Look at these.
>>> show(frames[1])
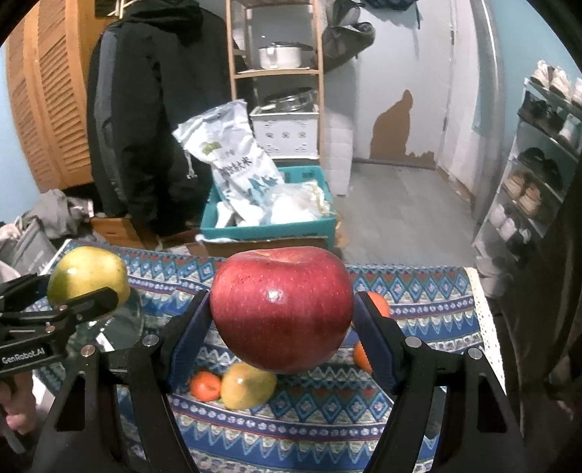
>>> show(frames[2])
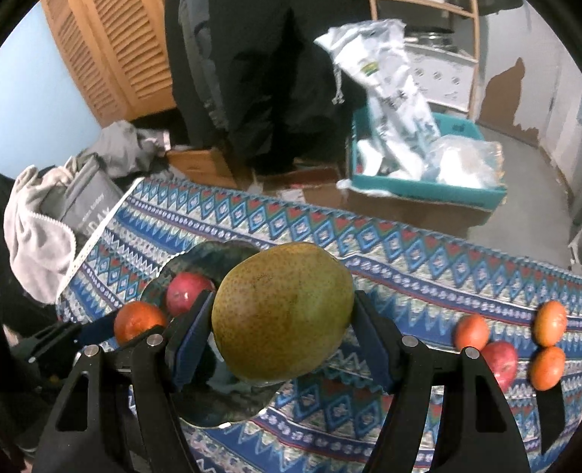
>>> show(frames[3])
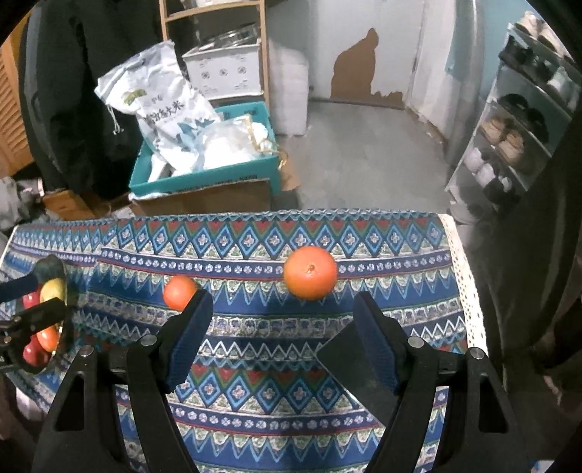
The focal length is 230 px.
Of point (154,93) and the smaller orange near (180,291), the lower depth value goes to the smaller orange near (180,291).
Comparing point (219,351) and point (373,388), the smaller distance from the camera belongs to point (373,388).
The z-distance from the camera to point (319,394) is 23 centimeters.
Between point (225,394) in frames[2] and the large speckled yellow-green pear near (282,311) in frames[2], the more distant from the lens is point (225,394) in frames[2].
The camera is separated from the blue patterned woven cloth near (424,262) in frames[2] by 27 centimeters.
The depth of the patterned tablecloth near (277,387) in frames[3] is 24 centimeters.
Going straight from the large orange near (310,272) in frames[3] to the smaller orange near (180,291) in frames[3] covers 16 centimeters.
